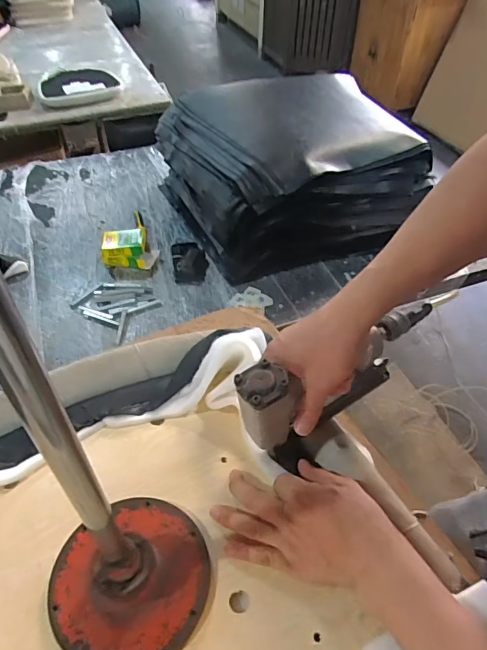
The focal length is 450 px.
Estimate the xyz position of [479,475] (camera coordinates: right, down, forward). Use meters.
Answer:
(0.705, 0.448, 1.334)

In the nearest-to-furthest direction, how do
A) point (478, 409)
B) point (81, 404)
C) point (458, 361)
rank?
1. point (81, 404)
2. point (478, 409)
3. point (458, 361)

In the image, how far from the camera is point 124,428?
0.53m

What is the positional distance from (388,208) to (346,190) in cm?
14.0

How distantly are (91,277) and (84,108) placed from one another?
4.625 feet

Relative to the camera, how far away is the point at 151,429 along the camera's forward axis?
0.53 metres

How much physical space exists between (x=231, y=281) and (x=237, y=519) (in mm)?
841

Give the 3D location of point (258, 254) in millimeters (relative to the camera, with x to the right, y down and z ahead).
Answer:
(38, -176, 1122)

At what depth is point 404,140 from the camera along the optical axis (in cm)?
118.4

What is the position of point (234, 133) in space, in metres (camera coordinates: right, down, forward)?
(-0.023, -0.503, 1.173)

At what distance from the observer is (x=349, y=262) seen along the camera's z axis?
1300mm

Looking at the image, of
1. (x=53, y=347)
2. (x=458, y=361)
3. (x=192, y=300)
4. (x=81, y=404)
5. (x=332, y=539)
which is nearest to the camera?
(x=332, y=539)

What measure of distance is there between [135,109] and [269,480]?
2.37 meters

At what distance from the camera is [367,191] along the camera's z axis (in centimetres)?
115.4

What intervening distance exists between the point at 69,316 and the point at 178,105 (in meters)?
0.71

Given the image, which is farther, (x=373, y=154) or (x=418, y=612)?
(x=373, y=154)

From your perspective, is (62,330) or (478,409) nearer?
(62,330)

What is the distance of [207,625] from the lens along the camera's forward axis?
401mm

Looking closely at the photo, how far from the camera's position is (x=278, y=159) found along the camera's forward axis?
1.09 meters

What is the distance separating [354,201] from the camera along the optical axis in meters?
1.15

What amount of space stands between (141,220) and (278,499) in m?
1.10

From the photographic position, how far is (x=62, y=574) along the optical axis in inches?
16.49

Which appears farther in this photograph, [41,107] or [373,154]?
[41,107]
